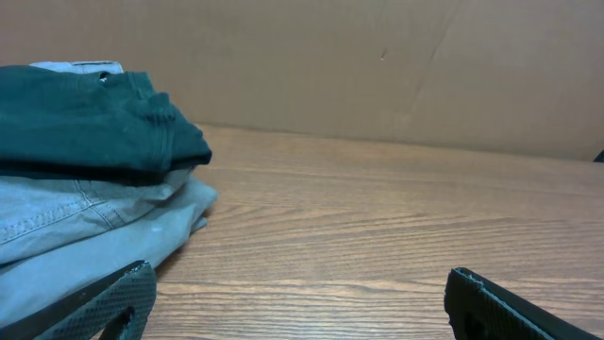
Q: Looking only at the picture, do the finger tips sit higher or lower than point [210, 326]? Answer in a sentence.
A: The finger tips are higher in the picture.
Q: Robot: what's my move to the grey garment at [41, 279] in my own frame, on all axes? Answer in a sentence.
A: To touch the grey garment at [41, 279], the robot must shift its gripper 0.17 m to the left, 0.08 m down and 0.07 m forward.
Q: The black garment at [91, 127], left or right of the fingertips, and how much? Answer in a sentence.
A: To line the gripper up with the black garment at [91, 127], it needs to move 0.17 m to the left.
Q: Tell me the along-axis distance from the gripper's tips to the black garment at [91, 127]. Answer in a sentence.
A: The forward offset of the black garment at [91, 127] from the gripper's fingertips along the approach axis is 0.16 m.
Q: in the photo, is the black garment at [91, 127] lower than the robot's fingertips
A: No.
